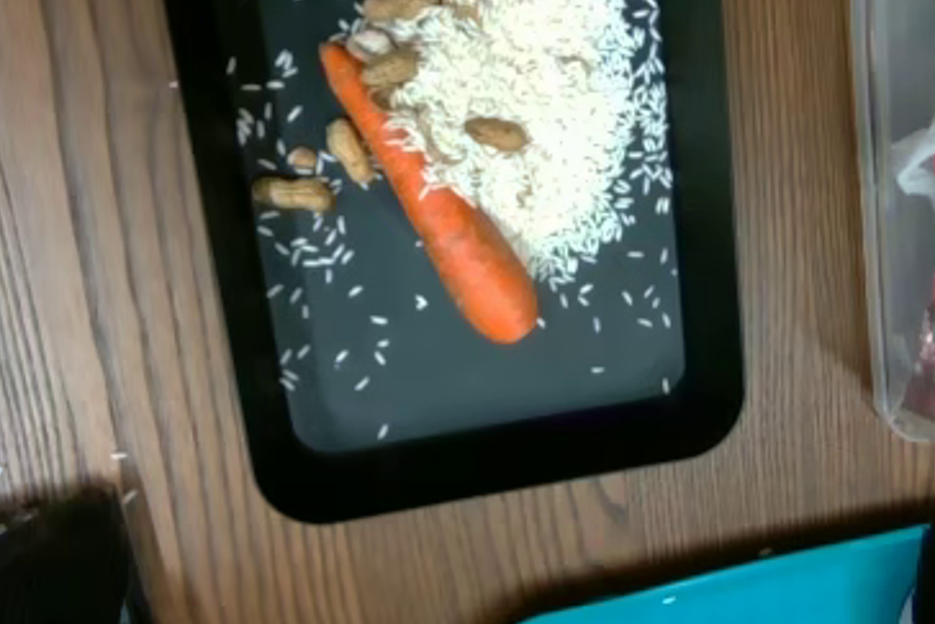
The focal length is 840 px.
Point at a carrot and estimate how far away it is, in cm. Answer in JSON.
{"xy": [484, 276], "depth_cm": 31.1}
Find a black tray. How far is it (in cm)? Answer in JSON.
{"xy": [610, 396], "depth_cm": 35.3}
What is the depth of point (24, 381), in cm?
31.2
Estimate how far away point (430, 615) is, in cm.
35.9
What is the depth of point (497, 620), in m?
0.366
